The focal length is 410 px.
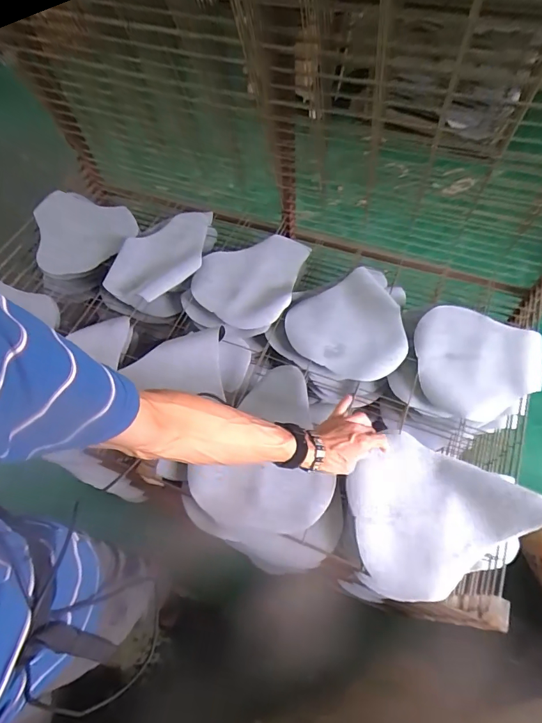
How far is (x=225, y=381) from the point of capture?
902mm

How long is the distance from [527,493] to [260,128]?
793 mm

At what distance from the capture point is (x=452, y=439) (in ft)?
2.670

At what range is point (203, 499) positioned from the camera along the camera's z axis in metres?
0.709

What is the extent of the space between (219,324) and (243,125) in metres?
0.397

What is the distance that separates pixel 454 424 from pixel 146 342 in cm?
70.5

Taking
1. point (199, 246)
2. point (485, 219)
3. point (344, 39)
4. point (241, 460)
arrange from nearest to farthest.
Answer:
point (241, 460)
point (344, 39)
point (485, 219)
point (199, 246)

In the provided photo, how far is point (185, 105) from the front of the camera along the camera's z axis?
0.838m

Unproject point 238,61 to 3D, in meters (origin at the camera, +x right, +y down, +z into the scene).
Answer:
(-0.055, -0.508, 0.704)

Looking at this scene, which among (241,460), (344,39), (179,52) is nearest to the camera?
(241,460)

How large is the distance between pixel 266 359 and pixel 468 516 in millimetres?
471

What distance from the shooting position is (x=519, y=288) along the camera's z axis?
0.966 meters

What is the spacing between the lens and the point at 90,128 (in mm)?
1057

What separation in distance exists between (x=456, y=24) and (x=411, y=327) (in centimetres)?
50.6

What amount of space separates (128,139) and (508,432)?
109.6 cm

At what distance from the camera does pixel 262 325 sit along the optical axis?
88.5cm

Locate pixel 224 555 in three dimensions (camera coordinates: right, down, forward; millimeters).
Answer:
(-152, 634, 1360)

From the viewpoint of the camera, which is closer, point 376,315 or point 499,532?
point 499,532

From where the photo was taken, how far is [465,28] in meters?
0.504

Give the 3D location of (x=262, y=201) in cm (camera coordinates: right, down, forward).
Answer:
(-2.1, -39.7, 103.0)

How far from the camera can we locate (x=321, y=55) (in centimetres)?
63.3

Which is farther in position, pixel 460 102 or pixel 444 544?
pixel 444 544
